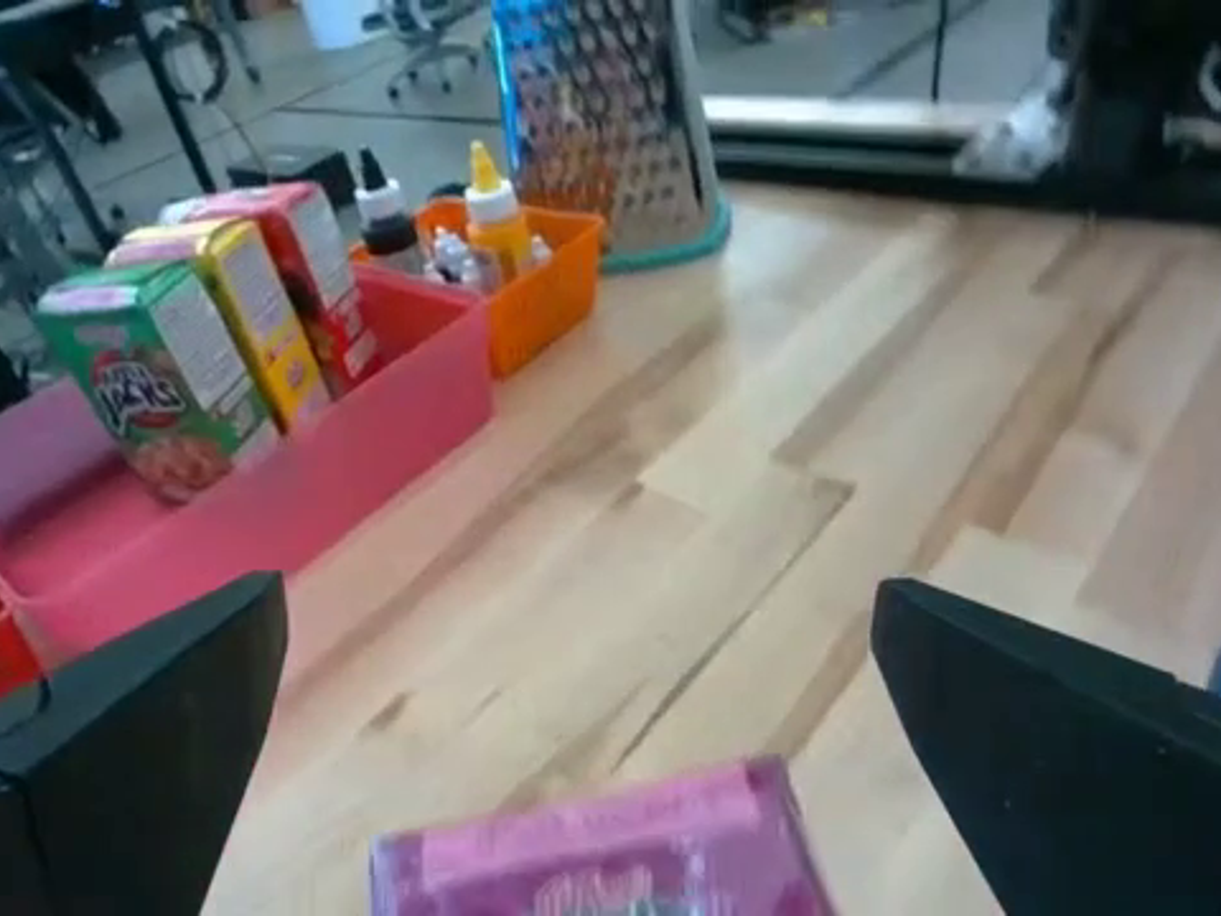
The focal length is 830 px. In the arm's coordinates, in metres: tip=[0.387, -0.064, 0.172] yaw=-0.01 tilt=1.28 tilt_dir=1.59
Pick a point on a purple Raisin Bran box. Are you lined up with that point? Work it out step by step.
Purple Raisin Bran box: pixel (685, 848)
Going straight down, the gripper lands at: (603, 796)
Gap right in the picture ≈ 0.011 m
Gap up in the picture ≈ -0.010 m
Picture right, in the arm's axes = (cos(yaw), sin(yaw)) = (cos(-0.01), sin(-0.01)) = (1.000, -0.010)
Picture up, in the arm's axes = (-sin(yaw), cos(yaw)) = (0.010, 1.000)
Move = gap right × picture right + gap up × picture up = 0.011 × (1.000, -0.010) + (-0.010) × (0.010, 1.000) = (0.011, -0.010) m
Goal = tip + move = (0.387, -0.064) + (0.011, -0.010) = (0.398, -0.074) m
Distance to move = √(0.011² + (-0.010)²) = 0.015 m
Lined up (within 0.02 m)? 0.015 < 0.02, so yes
